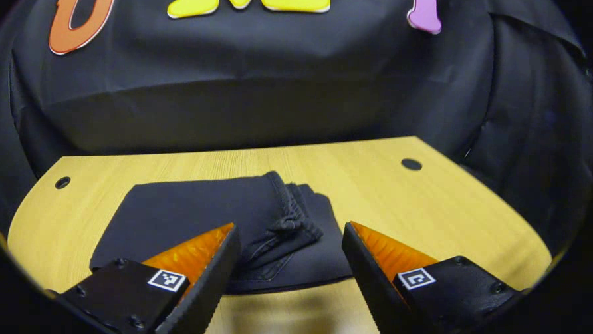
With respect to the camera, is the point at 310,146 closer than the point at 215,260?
No

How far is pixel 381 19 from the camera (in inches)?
13.47

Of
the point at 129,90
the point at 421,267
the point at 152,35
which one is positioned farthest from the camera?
the point at 129,90

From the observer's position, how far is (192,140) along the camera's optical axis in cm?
43.7

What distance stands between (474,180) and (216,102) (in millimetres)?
634

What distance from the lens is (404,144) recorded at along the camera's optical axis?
52.0cm

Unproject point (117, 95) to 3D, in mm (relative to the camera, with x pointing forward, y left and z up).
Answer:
(319, 399, 164)

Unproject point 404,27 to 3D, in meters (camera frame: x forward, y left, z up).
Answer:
(0.353, -0.264, 0.366)

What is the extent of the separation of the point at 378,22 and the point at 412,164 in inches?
14.97

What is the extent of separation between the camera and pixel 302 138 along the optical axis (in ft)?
1.62

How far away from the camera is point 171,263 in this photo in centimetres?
8.8

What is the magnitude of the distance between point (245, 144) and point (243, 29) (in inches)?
11.22

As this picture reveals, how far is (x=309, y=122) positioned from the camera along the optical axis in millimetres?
470

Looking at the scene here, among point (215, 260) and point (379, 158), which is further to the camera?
point (379, 158)

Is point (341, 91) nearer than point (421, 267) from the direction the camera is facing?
No

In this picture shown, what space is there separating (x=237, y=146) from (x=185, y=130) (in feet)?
0.42

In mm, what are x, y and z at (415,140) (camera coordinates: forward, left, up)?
(547, -349, 78)

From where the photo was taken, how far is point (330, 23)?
336 millimetres

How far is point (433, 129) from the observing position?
0.54m

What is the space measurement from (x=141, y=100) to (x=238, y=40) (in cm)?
25.2

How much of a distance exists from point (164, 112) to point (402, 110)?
1.877 feet

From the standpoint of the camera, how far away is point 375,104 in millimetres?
460

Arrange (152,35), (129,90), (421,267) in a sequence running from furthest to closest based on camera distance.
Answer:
(129,90) > (152,35) > (421,267)
